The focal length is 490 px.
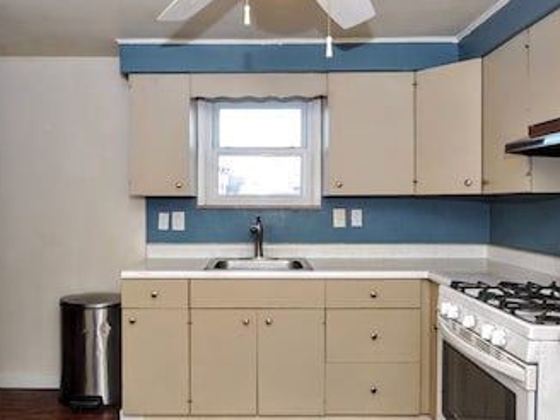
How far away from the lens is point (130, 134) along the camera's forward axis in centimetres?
313

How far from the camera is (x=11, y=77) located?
331 centimetres

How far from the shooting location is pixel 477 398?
188 centimetres

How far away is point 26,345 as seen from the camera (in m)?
3.33

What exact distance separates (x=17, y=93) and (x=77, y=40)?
2.29ft

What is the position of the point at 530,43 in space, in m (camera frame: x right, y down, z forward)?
(1.13, -0.75, 2.26)

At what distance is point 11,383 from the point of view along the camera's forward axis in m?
3.31

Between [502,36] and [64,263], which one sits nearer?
[502,36]

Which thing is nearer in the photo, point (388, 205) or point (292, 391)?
point (292, 391)

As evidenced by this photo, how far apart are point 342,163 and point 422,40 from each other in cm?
92

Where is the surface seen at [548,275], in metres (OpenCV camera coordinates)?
(1.40, 0.34, 2.62)

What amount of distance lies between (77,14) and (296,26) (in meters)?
1.20

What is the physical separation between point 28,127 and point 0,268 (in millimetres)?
1001

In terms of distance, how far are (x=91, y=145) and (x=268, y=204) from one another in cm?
130

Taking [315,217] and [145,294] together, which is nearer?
[145,294]

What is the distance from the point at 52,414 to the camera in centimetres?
292

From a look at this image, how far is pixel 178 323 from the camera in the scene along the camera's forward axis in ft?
8.91

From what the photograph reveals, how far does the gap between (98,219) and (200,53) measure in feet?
4.36

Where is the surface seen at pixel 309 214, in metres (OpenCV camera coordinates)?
(0.19, 0.03, 3.30)

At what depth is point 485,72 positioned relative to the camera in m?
2.68

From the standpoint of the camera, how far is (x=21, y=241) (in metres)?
3.33
